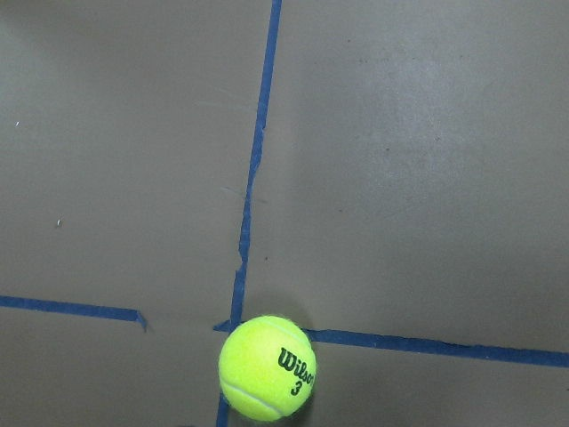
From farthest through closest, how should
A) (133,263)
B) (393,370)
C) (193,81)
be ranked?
(193,81) → (133,263) → (393,370)

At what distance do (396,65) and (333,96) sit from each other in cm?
6.1

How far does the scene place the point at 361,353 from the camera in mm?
315

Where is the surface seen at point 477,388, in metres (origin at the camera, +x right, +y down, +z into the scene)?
(0.137, 0.125, 0.291)

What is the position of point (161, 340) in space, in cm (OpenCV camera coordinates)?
(-10.7, 11.0, 35.3)

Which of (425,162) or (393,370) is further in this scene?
(425,162)

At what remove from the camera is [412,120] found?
0.352 meters

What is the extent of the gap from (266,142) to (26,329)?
28.5 cm

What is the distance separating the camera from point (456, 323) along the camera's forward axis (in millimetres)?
305

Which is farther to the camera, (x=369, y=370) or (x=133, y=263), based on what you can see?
(x=133, y=263)

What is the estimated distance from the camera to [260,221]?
360mm

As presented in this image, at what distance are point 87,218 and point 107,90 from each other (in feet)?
0.460

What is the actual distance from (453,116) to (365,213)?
0.363ft

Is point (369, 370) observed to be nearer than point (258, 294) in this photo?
Yes

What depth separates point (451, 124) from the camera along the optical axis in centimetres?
34.4

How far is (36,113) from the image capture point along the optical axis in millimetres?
450

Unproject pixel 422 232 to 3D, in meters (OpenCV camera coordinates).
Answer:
(0.109, 0.016, 0.327)

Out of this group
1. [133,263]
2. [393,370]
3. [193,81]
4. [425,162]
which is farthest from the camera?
[193,81]

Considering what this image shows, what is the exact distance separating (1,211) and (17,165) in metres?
0.052

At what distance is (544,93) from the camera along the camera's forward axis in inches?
13.11

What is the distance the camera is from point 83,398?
0.355 meters

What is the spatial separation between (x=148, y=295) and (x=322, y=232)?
165mm

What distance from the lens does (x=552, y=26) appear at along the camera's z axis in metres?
0.346
